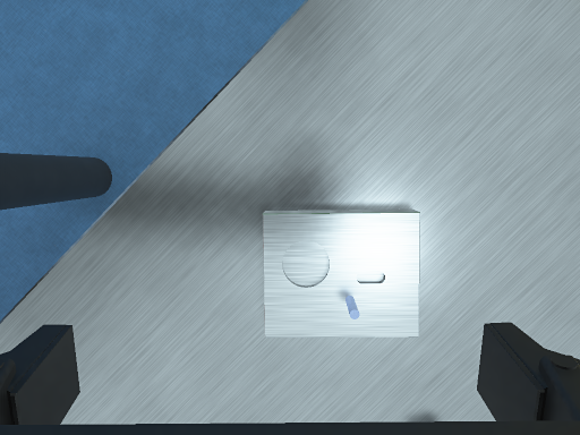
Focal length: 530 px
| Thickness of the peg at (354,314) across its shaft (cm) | 0.6 |
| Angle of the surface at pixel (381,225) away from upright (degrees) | 90 |
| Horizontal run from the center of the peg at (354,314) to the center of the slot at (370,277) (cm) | 2.2 |
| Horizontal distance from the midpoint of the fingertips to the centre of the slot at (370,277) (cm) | 6.2 |
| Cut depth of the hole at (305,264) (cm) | 0.6 |
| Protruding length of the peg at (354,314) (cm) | 3.8 |
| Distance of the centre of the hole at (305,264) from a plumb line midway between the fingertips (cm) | 2.4 |
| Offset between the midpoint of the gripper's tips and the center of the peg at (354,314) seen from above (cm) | 6.2 |
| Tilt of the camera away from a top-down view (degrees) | 6 |
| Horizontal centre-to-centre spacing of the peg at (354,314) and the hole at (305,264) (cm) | 4.1 |
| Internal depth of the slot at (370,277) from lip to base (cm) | 0.7 |
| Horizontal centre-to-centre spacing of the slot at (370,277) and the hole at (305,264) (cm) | 4.7 |
